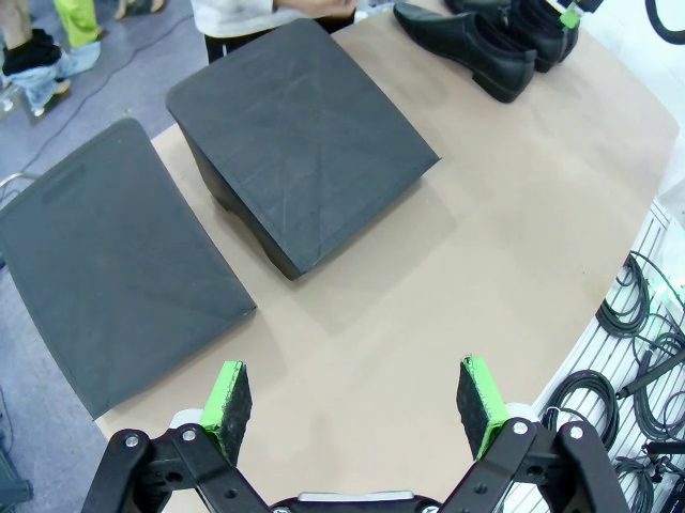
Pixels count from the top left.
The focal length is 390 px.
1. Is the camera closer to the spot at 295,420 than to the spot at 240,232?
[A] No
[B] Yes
B
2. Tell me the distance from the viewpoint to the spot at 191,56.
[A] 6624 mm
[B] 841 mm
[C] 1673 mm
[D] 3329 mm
C
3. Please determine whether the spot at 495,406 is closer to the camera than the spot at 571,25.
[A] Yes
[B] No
A
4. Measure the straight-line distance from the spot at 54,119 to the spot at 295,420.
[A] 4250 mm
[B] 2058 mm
B
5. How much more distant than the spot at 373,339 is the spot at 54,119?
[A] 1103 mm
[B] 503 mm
A
